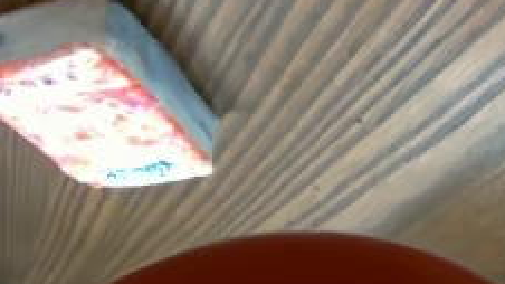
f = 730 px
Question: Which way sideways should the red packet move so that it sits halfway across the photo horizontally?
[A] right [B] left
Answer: [A]

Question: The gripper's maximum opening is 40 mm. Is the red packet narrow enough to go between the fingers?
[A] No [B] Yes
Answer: [A]

